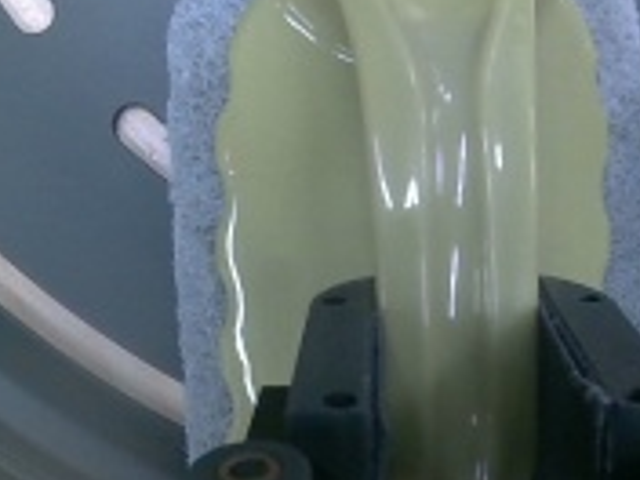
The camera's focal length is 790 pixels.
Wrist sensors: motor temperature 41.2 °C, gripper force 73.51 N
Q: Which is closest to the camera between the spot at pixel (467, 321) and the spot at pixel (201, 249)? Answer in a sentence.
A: The spot at pixel (467, 321) is the nearer one.
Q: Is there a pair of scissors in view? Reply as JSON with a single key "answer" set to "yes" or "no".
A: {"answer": "no"}
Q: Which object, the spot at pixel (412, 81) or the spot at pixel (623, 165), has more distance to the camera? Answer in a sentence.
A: The spot at pixel (623, 165) sits farther back.
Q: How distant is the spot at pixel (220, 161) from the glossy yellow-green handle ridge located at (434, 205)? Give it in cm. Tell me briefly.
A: ~3.4 cm
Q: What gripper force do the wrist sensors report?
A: The gripper force is 73.51 N.
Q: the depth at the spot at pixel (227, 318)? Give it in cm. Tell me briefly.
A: 11.5 cm, roughly.
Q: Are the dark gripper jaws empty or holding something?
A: Holding something
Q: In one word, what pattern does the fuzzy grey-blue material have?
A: Speckled
